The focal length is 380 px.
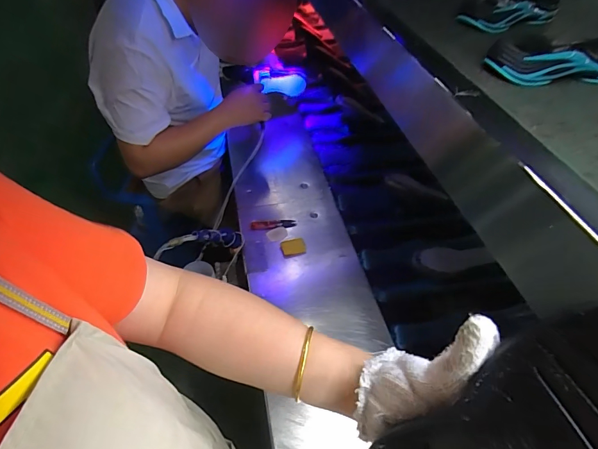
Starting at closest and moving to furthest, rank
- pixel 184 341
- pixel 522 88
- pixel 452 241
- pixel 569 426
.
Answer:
pixel 569 426 < pixel 184 341 < pixel 522 88 < pixel 452 241

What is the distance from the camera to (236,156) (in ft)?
3.426

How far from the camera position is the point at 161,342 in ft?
1.110

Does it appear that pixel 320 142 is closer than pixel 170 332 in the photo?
No

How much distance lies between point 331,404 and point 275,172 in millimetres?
788

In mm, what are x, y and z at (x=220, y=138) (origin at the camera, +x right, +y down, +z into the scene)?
(-238, -260, 1119)

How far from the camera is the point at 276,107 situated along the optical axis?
3.646 feet

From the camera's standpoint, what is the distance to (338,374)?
11.64 inches

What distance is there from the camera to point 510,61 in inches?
18.38

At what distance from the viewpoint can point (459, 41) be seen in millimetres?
591

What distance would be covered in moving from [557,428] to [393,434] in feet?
0.302

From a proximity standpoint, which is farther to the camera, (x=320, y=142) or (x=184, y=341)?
(x=320, y=142)

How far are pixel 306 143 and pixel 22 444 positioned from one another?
1.041 m

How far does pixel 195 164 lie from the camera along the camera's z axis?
1087 mm

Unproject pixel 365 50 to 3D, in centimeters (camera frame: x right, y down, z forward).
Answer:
(15.9, -42.4, 92.7)

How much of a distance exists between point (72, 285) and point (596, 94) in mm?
599

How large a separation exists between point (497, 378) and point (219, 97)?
3.292 ft

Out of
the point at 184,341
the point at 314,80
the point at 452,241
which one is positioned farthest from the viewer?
the point at 314,80

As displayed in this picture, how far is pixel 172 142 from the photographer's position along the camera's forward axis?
0.849m

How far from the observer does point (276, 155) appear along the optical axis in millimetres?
1060

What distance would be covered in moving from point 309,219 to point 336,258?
0.119 metres

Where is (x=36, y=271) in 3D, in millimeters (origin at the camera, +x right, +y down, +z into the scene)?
(-138, 25, 188)

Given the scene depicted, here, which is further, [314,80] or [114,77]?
[314,80]
